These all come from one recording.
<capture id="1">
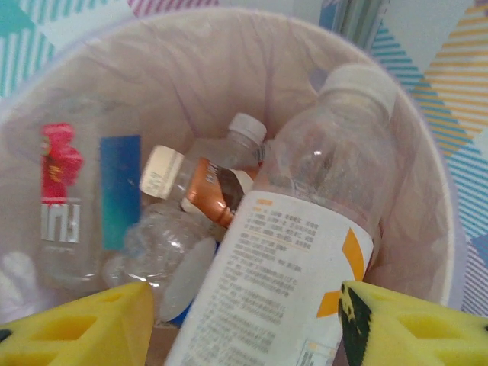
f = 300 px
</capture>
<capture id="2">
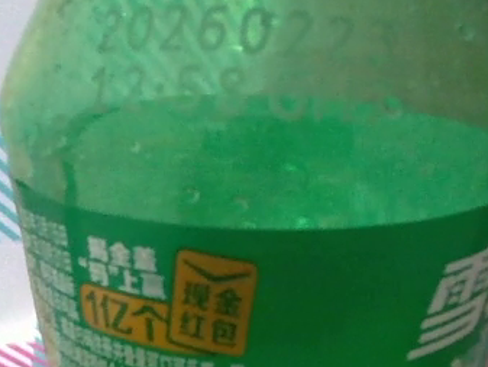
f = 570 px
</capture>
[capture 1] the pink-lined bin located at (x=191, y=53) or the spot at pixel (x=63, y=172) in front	spot at pixel (x=63, y=172)
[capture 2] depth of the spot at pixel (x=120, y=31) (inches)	2
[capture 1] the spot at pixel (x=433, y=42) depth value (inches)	12
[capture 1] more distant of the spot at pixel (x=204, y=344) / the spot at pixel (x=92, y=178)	spot at pixel (x=92, y=178)
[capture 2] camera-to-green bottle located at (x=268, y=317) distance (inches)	2
